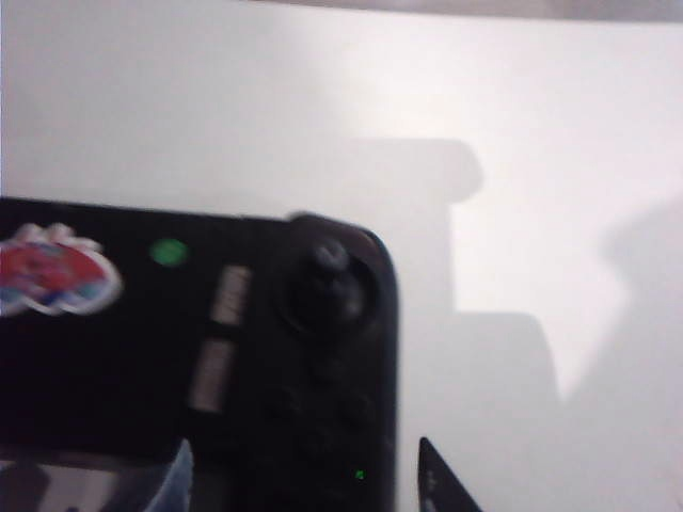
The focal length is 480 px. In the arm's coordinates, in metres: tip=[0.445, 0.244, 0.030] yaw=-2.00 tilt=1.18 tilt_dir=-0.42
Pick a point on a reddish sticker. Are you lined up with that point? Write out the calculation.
Reddish sticker: pixel (56, 272)
Spot straight below the gripper: (310, 468)
Gap right in the picture ~ -0.083 m
Gap up in the picture ~ 0.057 m
Picture right, in the arm's axes = (cos(yaw), sin(yaw)) = (cos(-2.00), sin(-2.00)) = (-0.416, -0.909)
Picture up, in the arm's axes = (-sin(yaw), cos(yaw)) = (0.909, -0.416)
Move = gap right * picture right + gap up * picture up = -0.083 * (-0.416, -0.909) + 0.057 * (0.909, -0.416) = (0.086, 0.052) m
Target = tip + move = (0.445, 0.244) + (0.086, 0.052) = (0.531, 0.296) m
Length of the move = sqrt(0.086**2 + 0.052**2) = 0.100 m
Lined up (within 0.02 m)? 0.100 >= 0.02, so no
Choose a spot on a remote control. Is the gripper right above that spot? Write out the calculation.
Remote control: pixel (236, 335)
Spot straight below the gripper: (310, 468)
Gap right in the picture ~ -0.024 m
Gap up in the picture ~ 0.036 m
Picture right, in the arm's axes = (cos(yaw), sin(yaw)) = (cos(-2.00), sin(-2.00)) = (-0.416, -0.909)
Picture up, in the arm's axes = (-sin(yaw), cos(yaw)) = (0.909, -0.416)
Move = gap right * picture right + gap up * picture up = -0.024 * (-0.416, -0.909) + 0.036 * (0.909, -0.416) = (0.043, 0.007) m
Target = tip + move = (0.445, 0.244) + (0.043, 0.007) = (0.488, 0.251) m
Length of the move = sqrt(0.043**2 + 0.007**2) = 0.044 m
Lined up (within 0.02 m)? 0.044 >= 0.02, so no
